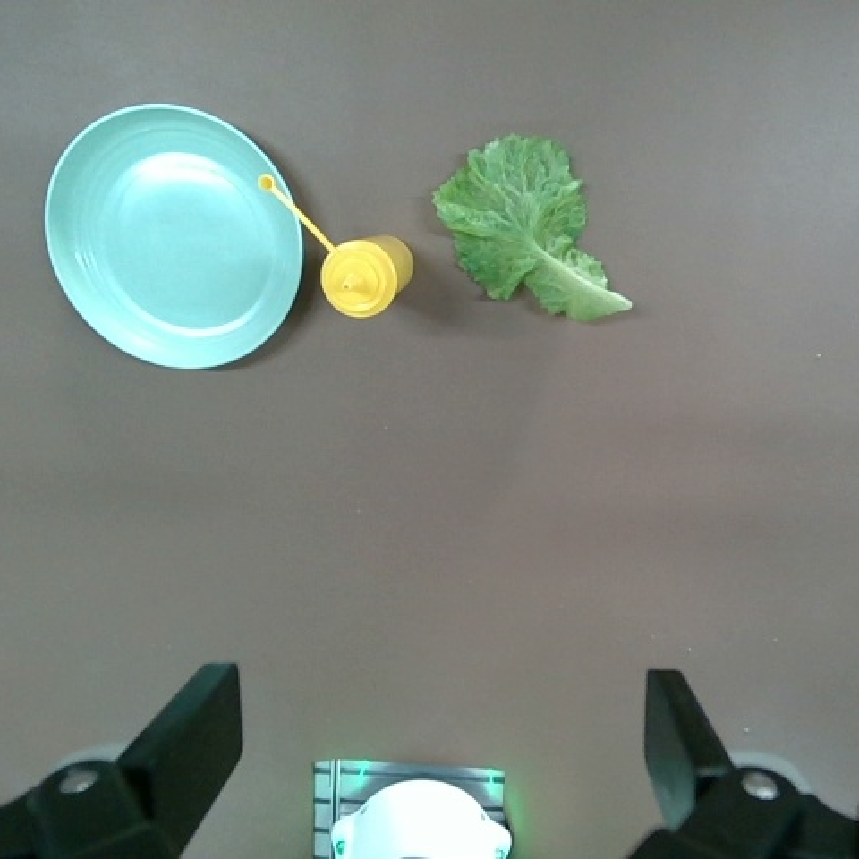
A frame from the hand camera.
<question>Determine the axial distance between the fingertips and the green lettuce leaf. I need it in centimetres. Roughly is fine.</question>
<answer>40 cm</answer>
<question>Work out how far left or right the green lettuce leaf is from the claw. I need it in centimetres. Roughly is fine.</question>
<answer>right by 3 cm</answer>
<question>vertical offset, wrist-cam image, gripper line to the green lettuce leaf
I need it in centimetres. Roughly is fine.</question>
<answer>up by 19 cm</answer>
